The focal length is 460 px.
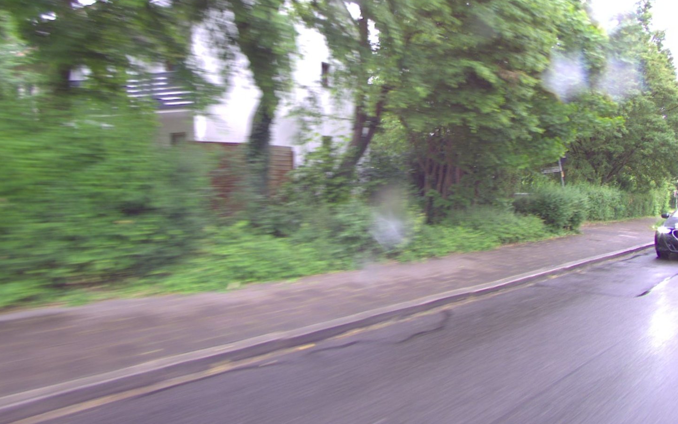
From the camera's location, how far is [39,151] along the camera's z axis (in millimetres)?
4916

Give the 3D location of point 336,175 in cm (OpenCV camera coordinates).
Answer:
(-6, -88, 1147)

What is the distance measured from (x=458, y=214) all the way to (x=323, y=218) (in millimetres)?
5262

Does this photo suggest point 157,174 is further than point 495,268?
No

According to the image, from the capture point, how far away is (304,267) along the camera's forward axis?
7638 millimetres

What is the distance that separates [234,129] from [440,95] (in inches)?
280

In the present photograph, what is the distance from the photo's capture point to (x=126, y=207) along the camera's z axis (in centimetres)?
569

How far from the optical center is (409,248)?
9740 mm

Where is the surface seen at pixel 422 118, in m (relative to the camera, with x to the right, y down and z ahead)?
(1.61, -1.74, 8.98)

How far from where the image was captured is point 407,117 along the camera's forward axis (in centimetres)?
906

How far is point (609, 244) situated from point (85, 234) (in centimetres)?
1438

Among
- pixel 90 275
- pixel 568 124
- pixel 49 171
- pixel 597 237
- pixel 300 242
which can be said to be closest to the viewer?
pixel 49 171

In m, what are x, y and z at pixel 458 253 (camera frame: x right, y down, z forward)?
(2.73, 0.90, 10.67)

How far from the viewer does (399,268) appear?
8.49m

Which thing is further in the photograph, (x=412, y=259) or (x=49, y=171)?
(x=412, y=259)

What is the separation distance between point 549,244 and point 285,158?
789 cm

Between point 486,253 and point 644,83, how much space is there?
22246 millimetres

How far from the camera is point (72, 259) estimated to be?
5.29m

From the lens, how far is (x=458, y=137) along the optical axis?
37.6 ft

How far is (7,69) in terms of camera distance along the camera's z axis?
14.3 metres

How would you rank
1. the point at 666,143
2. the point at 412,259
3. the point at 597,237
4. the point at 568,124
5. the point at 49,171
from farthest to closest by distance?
the point at 666,143
the point at 597,237
the point at 568,124
the point at 412,259
the point at 49,171

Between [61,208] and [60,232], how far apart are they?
30 cm

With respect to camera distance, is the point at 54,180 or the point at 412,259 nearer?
the point at 54,180
